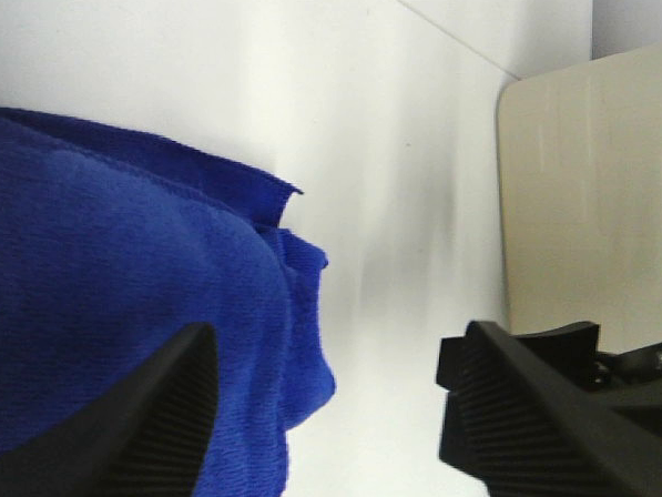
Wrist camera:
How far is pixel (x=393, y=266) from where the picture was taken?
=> 34.0 centimetres
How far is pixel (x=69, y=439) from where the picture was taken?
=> 7.6 centimetres
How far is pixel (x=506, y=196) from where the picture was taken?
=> 44.0 centimetres
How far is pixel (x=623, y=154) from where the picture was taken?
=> 37.4 centimetres
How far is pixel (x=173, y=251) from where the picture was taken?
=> 16.0 centimetres
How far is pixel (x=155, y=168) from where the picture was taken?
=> 21.3 centimetres
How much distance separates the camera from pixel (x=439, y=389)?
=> 38.5 centimetres
